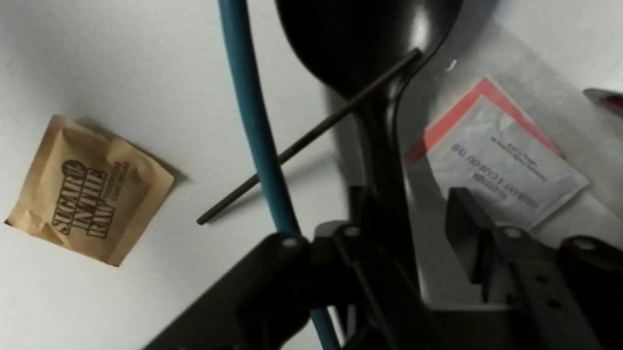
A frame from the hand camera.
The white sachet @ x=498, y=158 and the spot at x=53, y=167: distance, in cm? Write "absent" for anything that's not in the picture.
Approx. 18.0 centimetres.
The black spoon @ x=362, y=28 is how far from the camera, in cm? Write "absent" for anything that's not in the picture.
Approx. 13.8 centimetres.
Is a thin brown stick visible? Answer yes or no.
Yes.
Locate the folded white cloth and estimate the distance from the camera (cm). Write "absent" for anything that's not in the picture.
absent
